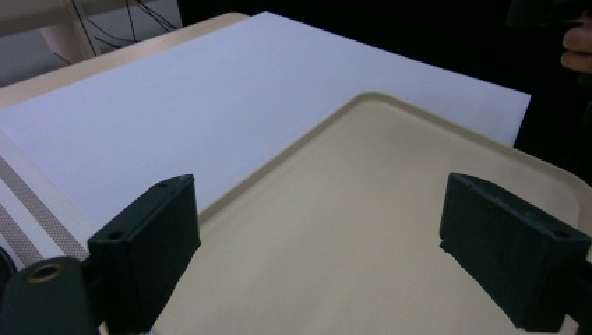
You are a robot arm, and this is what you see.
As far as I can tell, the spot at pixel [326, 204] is 0.275 m from the camera.
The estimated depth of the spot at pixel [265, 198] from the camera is 0.276 m.
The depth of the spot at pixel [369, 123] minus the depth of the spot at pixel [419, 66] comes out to -0.131 m.
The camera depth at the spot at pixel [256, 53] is 0.497 m.
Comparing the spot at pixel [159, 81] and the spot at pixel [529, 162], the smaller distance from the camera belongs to the spot at pixel [529, 162].
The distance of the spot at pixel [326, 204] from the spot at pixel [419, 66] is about 0.348 m.
